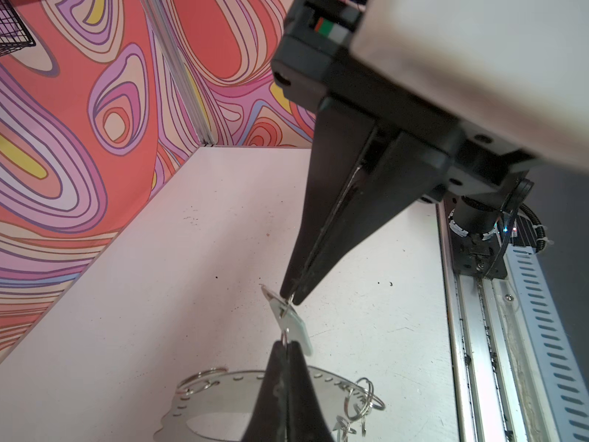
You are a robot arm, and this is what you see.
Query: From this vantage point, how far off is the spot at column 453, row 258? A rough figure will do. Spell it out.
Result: Seventeen inches.
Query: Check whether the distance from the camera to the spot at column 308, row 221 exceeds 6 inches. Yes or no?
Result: No.
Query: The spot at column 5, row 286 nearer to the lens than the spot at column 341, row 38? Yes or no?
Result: No.
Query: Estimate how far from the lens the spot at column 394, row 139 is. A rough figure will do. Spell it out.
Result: Three inches.
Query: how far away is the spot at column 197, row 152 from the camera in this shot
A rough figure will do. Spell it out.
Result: Thirty-three inches.
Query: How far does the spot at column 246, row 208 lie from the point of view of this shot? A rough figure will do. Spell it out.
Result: Twenty-three inches.
